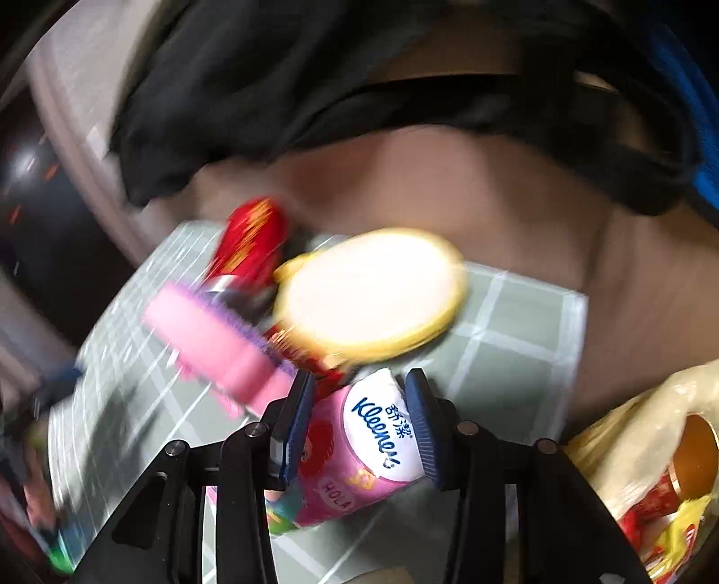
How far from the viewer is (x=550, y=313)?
5.09 inches

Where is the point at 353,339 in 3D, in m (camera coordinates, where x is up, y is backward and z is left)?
(-0.018, -0.138, 0.002)

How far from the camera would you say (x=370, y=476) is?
3.64 inches

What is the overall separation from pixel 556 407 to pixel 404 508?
3.39 inches

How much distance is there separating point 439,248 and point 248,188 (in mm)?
209

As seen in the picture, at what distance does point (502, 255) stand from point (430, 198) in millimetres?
57

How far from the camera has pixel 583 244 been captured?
110mm

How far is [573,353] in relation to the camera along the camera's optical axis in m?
0.111

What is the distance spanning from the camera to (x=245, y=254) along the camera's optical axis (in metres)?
0.177

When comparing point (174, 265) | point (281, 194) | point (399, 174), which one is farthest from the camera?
point (174, 265)

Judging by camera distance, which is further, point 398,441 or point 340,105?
point 340,105

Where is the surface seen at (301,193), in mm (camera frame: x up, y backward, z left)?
(94, -220, 48)

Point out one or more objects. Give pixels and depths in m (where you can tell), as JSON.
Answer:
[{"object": "pink Kleenex tissue pack", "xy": [359, 454], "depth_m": 0.097}, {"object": "yellowish plastic trash bag", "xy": [629, 431]}, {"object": "pale yellow round lid", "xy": [370, 292], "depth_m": 0.155}]

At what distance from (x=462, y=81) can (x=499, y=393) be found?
5.84 inches

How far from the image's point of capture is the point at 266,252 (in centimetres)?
18.0

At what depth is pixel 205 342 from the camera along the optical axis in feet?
0.366

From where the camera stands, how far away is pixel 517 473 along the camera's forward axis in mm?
61

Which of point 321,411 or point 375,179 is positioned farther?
point 375,179
